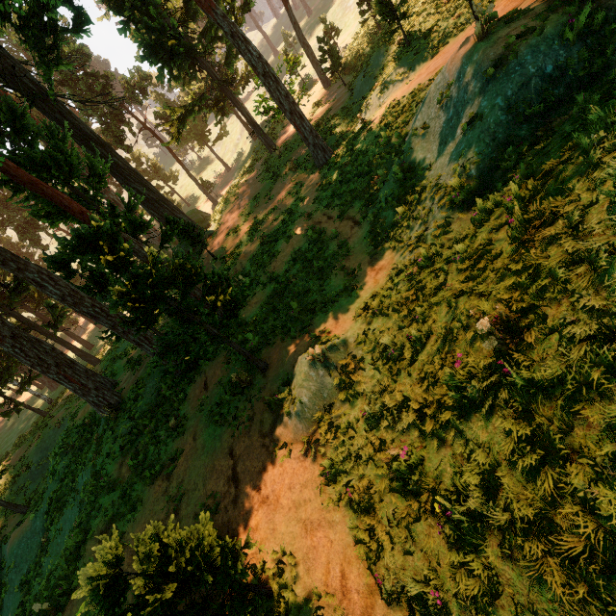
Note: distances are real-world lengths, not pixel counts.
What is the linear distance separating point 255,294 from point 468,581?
11702mm

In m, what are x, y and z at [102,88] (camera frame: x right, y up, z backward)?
(-20.57, 22.01, -30.83)

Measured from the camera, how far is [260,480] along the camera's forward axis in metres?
7.60

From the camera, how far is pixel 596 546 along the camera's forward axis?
2400mm

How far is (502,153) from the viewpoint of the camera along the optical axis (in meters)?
6.62

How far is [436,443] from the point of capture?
475 cm

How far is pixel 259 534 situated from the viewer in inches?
266

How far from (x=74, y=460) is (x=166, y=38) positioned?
26.5m

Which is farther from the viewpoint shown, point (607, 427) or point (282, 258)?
point (282, 258)

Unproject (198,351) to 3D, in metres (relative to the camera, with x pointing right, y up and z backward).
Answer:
(-3.14, -1.26, -8.85)

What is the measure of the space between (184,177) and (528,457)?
247ft

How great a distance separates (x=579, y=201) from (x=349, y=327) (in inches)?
209

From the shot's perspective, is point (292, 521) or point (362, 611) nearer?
point (362, 611)

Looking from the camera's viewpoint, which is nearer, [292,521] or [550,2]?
[292,521]

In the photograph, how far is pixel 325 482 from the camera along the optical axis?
6.47m

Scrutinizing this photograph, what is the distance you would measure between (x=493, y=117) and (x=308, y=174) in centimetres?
1429

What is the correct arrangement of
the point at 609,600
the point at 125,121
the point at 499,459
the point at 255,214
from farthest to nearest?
the point at 125,121, the point at 255,214, the point at 499,459, the point at 609,600

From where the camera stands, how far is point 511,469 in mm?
3418

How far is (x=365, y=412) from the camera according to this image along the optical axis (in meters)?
6.45

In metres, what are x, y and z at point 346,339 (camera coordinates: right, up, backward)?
(0.98, -0.81, -7.93)

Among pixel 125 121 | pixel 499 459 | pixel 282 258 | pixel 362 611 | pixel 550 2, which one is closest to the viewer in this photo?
pixel 499 459

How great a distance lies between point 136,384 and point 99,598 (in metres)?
11.5

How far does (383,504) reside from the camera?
5469mm
